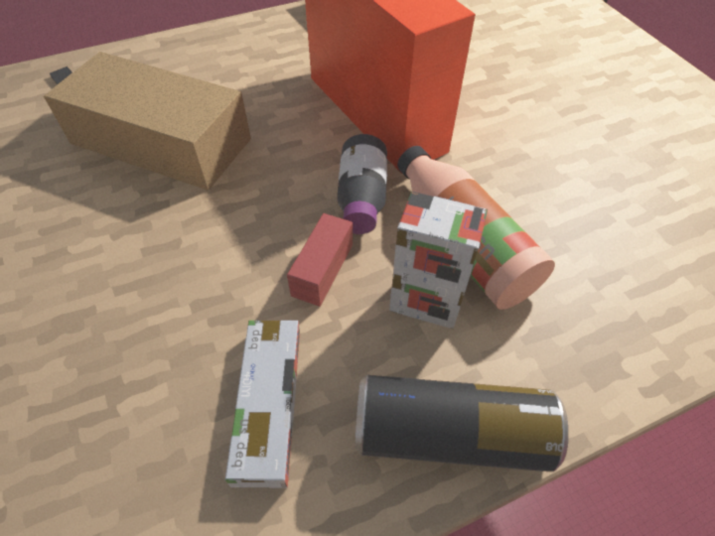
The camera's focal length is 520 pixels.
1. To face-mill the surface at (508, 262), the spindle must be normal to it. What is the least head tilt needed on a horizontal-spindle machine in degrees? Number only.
60
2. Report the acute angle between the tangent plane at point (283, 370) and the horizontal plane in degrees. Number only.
0
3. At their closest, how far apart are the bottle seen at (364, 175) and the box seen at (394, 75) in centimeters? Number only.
1
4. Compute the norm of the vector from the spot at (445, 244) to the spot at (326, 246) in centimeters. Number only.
12
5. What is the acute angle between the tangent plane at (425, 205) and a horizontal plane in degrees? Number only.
0
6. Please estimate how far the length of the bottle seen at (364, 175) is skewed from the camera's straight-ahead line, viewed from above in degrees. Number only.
3
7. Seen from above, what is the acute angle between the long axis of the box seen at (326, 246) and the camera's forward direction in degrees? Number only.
22
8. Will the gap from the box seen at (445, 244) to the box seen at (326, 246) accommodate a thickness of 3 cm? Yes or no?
Yes.
